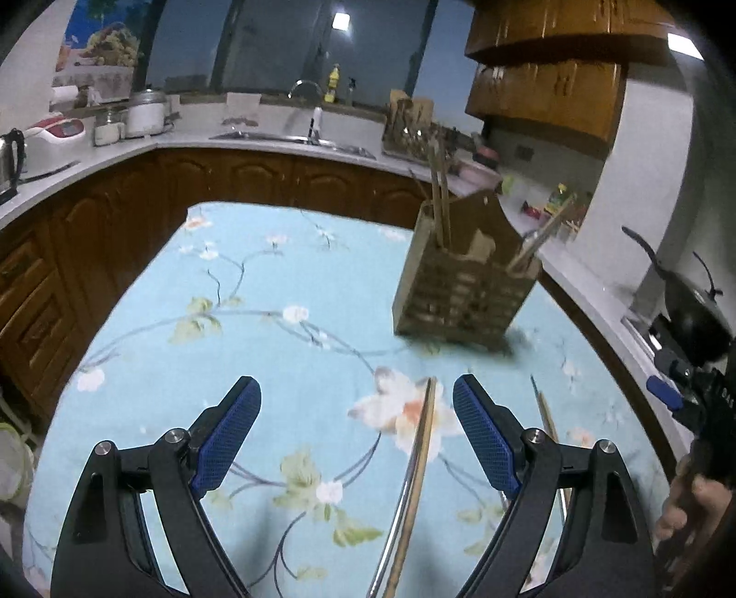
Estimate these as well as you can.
the spot at (308, 167) camera distance: 1.076 m.
d_depth(the spot at (399, 140), the spot at (335, 172)): 0.203 m.
depth of the spot at (521, 88): 0.885 m.
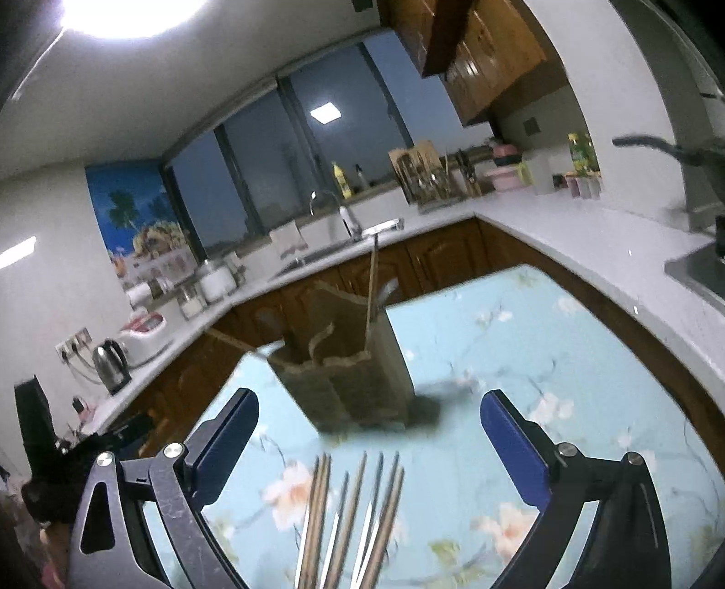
the spot at (295, 330) camera distance: 0.321 m.
d_depth(the spot at (194, 156), the spot at (409, 343)): 1.359 m.
depth of the spot at (392, 529): 0.171 m.
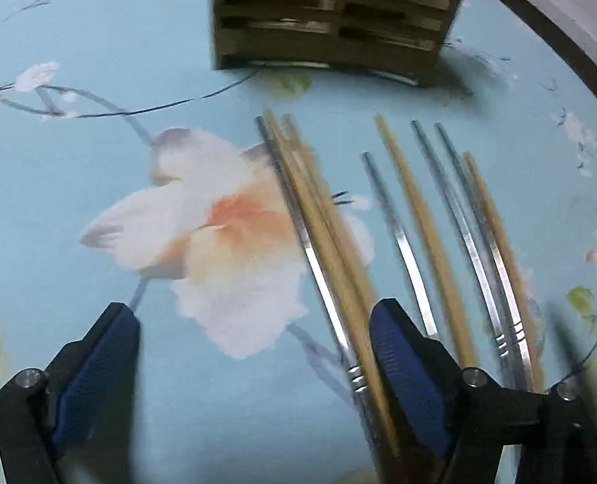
the spot at (371, 463) camera distance: 0.103 m.
d_depth(the spot at (425, 94), the spot at (238, 365)): 0.091 m.
depth of the spot at (135, 121): 0.153 m.
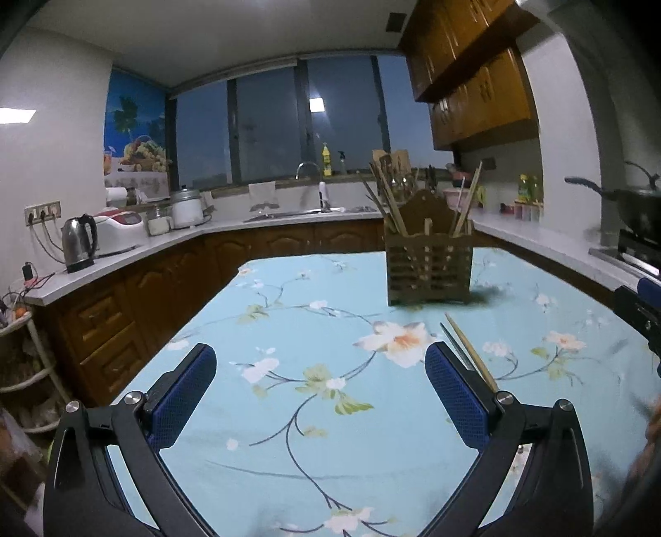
the spot at (401, 168) camera distance: 1.534 m.
d_depth(the spot at (209, 183), the spot at (375, 389)): 1.725 m.
depth of the spot at (372, 130): 1.742 m.
